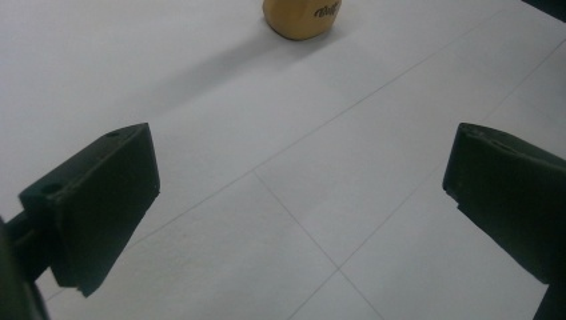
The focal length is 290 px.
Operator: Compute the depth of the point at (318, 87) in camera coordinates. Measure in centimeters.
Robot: 28.2 centimeters
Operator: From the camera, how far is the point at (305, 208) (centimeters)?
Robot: 21.1 centimeters
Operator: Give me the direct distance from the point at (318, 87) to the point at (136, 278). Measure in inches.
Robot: 8.5 inches
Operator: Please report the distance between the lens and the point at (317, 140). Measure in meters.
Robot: 0.247 meters
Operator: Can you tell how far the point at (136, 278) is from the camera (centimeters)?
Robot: 16.8 centimeters
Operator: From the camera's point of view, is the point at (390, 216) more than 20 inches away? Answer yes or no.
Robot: No
